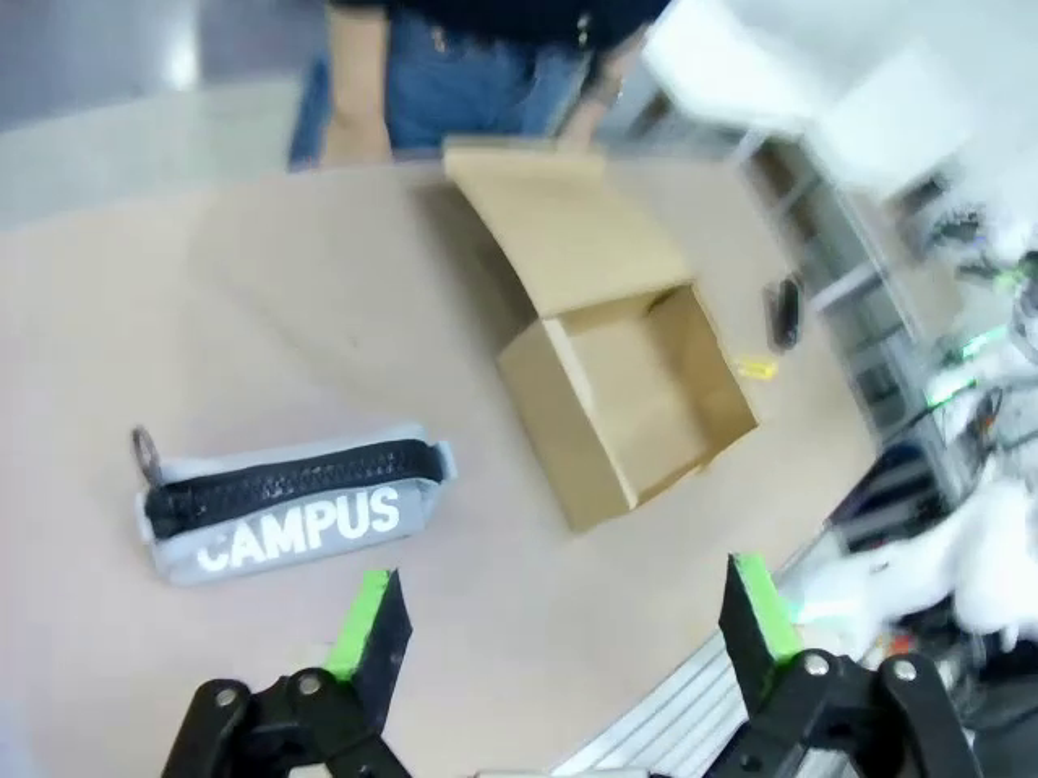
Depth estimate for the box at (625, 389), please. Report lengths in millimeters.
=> 635
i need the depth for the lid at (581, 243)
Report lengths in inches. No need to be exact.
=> 22
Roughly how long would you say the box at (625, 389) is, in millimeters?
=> 395
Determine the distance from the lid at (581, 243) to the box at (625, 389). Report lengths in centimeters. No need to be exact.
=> 17
